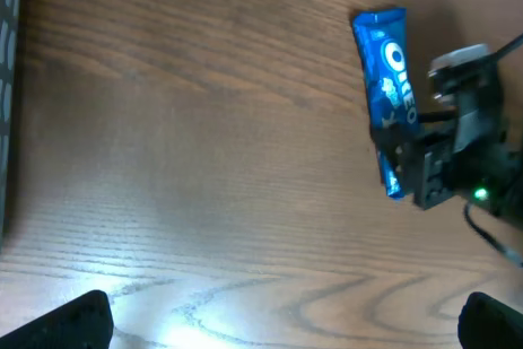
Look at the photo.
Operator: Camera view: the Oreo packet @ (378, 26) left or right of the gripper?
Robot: Right
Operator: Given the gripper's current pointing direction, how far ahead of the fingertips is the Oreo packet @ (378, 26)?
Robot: 13.3 inches
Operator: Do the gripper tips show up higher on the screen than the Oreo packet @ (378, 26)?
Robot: No
